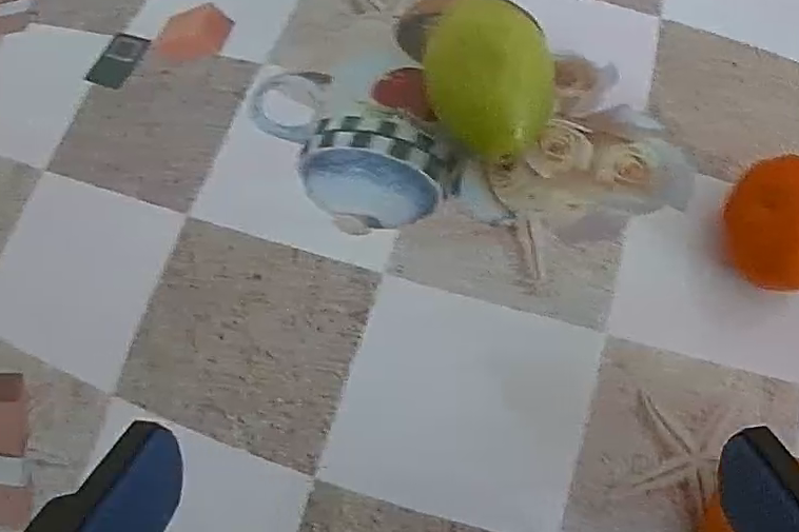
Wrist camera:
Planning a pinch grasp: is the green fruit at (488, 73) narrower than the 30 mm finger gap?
No.
